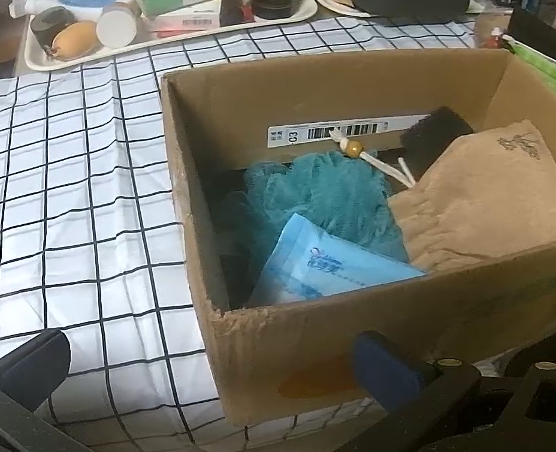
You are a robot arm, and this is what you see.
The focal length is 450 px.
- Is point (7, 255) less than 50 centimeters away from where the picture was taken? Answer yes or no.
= Yes
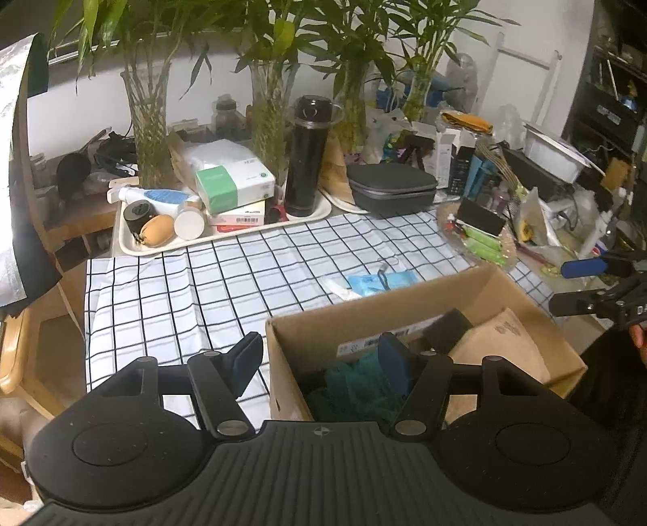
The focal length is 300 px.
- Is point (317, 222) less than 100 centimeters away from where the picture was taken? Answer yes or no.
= Yes
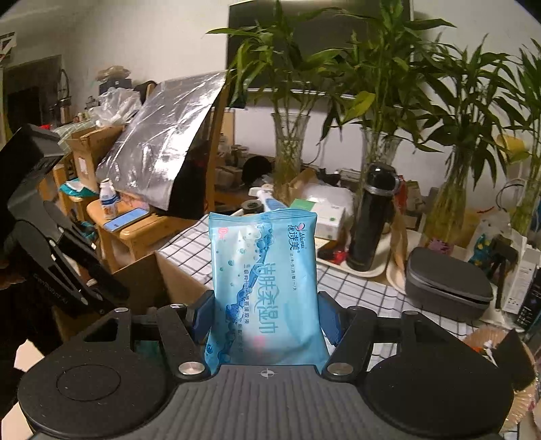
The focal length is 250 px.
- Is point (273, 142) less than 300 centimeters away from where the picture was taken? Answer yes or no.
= Yes
